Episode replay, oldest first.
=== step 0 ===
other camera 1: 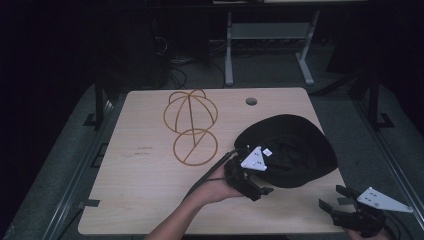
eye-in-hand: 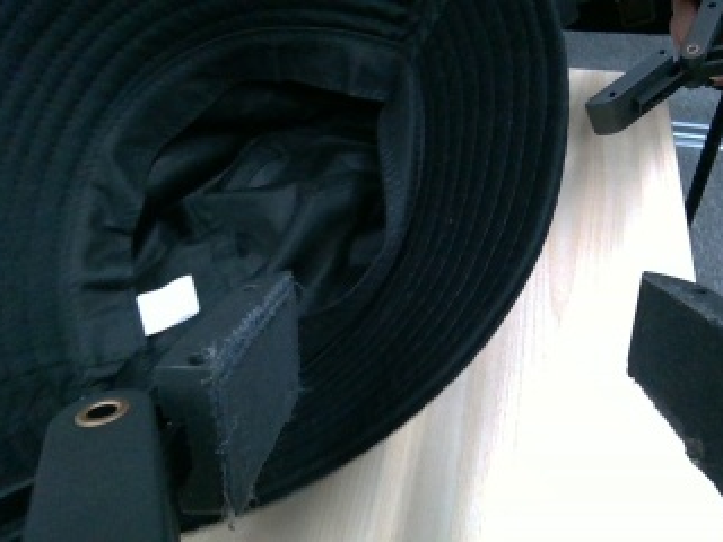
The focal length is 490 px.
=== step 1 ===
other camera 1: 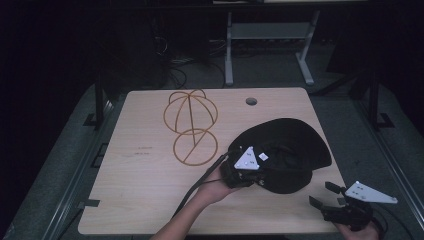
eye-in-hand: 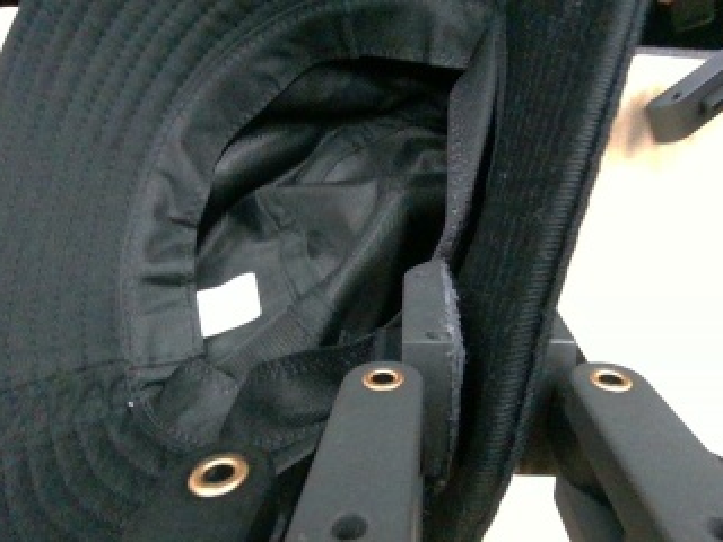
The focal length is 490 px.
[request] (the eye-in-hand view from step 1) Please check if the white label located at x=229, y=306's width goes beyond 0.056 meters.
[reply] No
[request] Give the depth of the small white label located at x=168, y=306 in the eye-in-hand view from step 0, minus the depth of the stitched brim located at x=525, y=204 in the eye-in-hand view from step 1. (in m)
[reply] 0.16 meters
